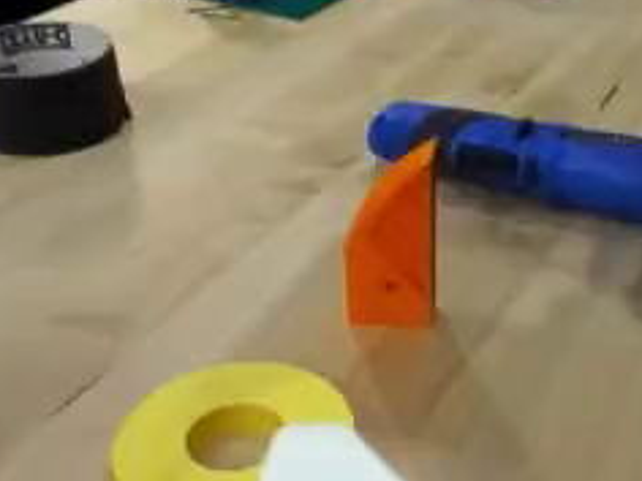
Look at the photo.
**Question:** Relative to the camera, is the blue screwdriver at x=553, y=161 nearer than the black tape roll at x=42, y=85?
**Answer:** yes

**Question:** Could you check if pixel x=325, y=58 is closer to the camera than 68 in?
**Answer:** yes

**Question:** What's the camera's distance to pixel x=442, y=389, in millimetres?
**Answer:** 421 mm, roughly.

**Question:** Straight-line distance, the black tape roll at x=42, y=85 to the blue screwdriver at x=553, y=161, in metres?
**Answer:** It comes to 0.287 m.

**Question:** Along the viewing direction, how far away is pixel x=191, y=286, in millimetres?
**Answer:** I'd estimate 497 mm.

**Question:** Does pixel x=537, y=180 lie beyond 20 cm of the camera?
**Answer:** yes

